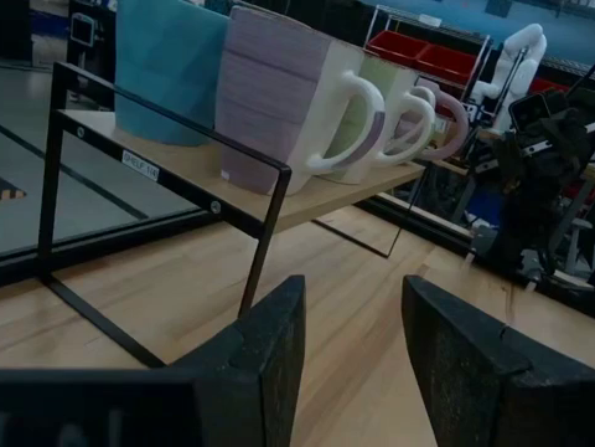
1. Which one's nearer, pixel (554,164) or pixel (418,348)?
Pixel (418,348).
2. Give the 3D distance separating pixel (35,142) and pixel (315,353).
315.1 centimeters.
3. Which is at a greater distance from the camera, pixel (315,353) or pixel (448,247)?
Pixel (448,247).
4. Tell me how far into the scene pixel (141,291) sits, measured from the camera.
38.0 centimeters.
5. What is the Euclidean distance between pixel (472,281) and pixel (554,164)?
21.3 centimeters.
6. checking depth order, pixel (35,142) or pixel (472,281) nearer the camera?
Pixel (472,281).
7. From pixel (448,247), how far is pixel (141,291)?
54.8 centimeters.
